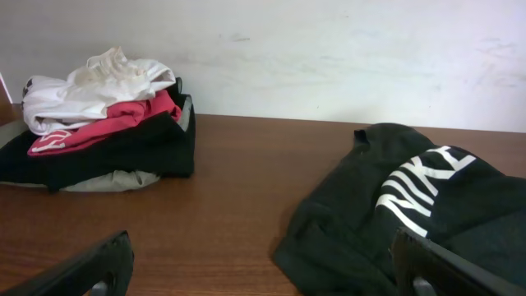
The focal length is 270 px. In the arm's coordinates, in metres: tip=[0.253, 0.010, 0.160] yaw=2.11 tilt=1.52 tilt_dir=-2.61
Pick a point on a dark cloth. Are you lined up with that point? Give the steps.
Dark cloth: at (150, 148)
Going straight down, the gripper lands: below the image
Error right in the image ≈ -0.158 m
Error up in the image ≈ 0.279 m
Image right, in the arm's axes = (cos(yaw), sin(yaw)) = (cos(2.11), sin(2.11)) = (-0.513, 0.858)
Image up, in the arm's axes = (-sin(yaw), cos(yaw)) = (-0.858, -0.513)
Move = error right × image right + error up × image up = -0.158 × (-0.513, 0.858) + 0.279 × (-0.858, -0.513) = (-0.158, -0.279) m
New position = tip + move = (0.253, 0.010) + (-0.158, -0.279) = (0.095, -0.269) m
Distance to move = √((-0.158)² + (-0.279)²) = 0.321 m
Lined up (within 0.02 m)? 0.321 ≥ 0.02, so no
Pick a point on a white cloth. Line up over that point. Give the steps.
White cloth: at (116, 79)
Going straight down, the gripper lands: below the image
Error right in the image ≈ -0.229 m
Error up in the image ≈ 0.351 m
Image right, in the arm's axes = (cos(yaw), sin(yaw)) = (cos(2.11), sin(2.11)) = (-0.513, 0.858)
Image up, in the arm's axes = (-sin(yaw), cos(yaw)) = (-0.858, -0.513)
Move = error right × image right + error up × image up = -0.229 × (-0.513, 0.858) + 0.351 × (-0.858, -0.513) = (-0.184, -0.377) m
New position = tip + move = (0.253, 0.010) + (-0.184, -0.377) = (0.069, -0.367) m
Distance to move = √((-0.184)² + (-0.377)²) = 0.420 m
Lined up before the move (within 0.02 m)? 0.420 ≥ 0.02, so no
